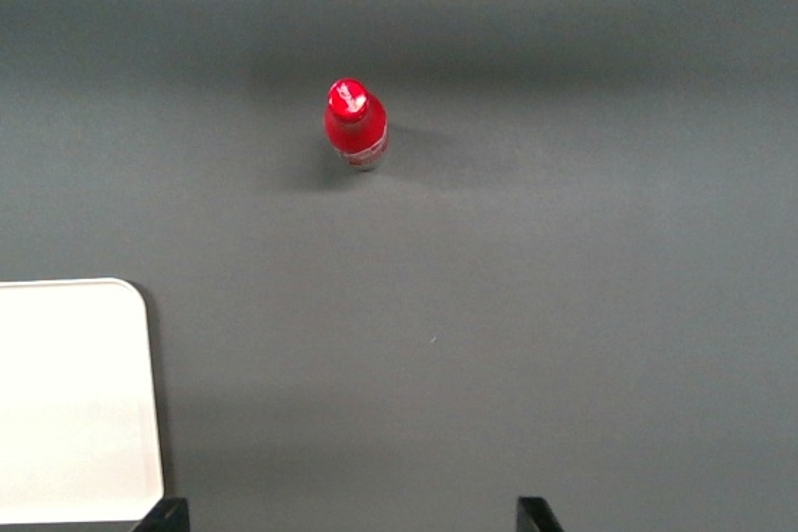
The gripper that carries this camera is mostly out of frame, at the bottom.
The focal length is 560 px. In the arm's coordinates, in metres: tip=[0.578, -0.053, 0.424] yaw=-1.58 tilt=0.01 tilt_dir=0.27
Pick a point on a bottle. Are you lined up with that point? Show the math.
Bottle: at (354, 114)
Going straight down, the gripper lands at: (376, 319)
Gap right in the picture ≈ -0.009 m
Gap up in the picture ≈ 0.169 m
Picture right, in the arm's axes = (cos(yaw), sin(yaw)) = (cos(-1.58), sin(-1.58)) = (-0.009, -1.000)
Picture up, in the arm's axes = (-sin(yaw), cos(yaw)) = (1.000, -0.009)
Move = gap right × picture right + gap up × picture up = -0.009 × (-0.009, -1.000) + 0.169 × (1.000, -0.009) = (0.169, 0.007) m
Goal = tip + move = (0.578, -0.053) + (0.169, 0.007) = (0.747, -0.046) m
Length of the move = √(0.169² + 0.007²) = 0.169 m
Lined up (within 0.02 m)? 0.169 ≥ 0.02, so no
